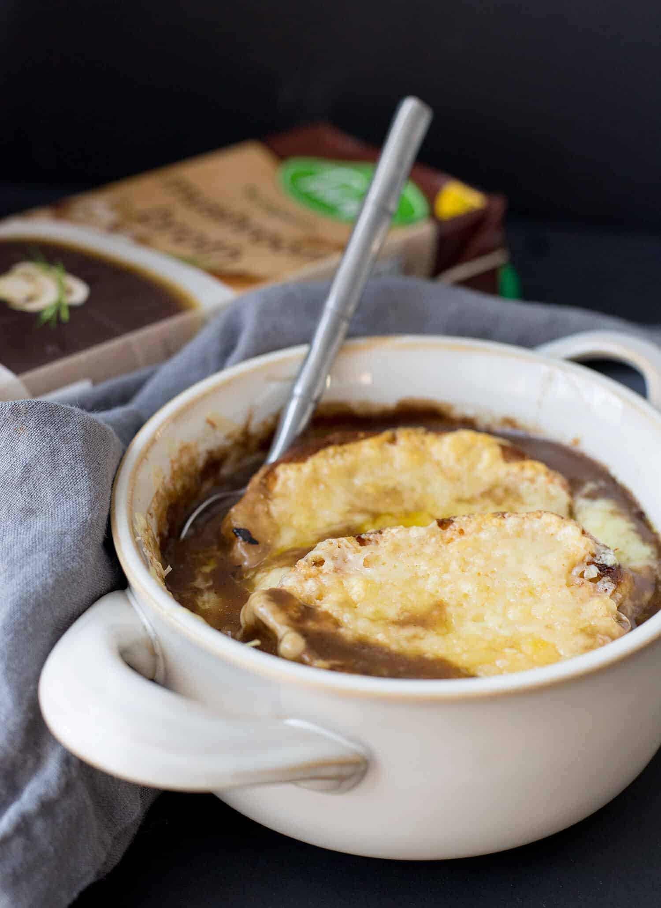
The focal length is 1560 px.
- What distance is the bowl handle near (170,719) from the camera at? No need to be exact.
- approx. 13in
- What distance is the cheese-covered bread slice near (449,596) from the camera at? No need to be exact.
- approx. 14in
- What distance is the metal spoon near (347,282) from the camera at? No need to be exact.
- approx. 18in
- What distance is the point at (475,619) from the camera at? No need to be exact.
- approx. 14in
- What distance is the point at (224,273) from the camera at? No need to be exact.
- approx. 20in
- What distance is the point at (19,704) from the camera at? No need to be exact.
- approx. 14in
